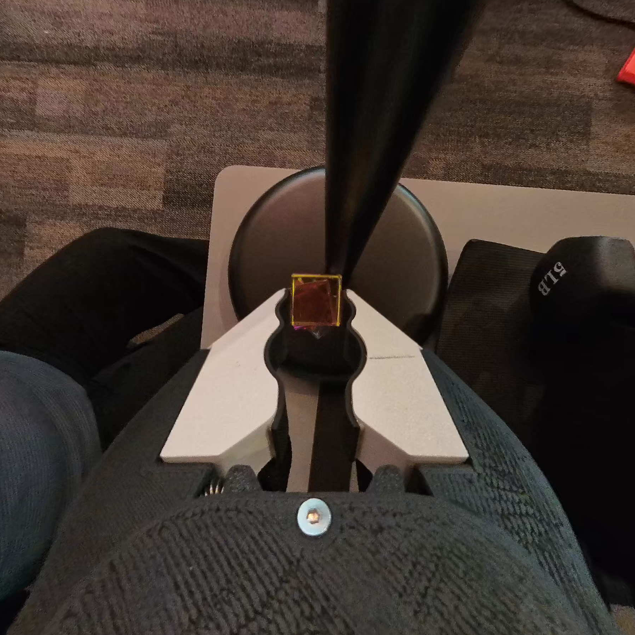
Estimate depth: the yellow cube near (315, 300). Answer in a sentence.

Measured from the camera, the yellow cube near (315, 300) is 0.150 metres away.

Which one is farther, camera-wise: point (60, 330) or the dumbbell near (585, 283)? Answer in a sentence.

Checking point (60, 330) against the dumbbell near (585, 283), the farther from the camera turns out to be point (60, 330).

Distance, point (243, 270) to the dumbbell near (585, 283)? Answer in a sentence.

A straight line from point (243, 270) to the dumbbell near (585, 283) would be 0.296 metres long.

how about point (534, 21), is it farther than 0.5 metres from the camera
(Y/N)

Y

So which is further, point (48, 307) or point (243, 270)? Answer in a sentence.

Of point (48, 307) and point (243, 270), the one farther from the camera is point (48, 307).

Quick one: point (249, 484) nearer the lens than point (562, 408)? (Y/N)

Y

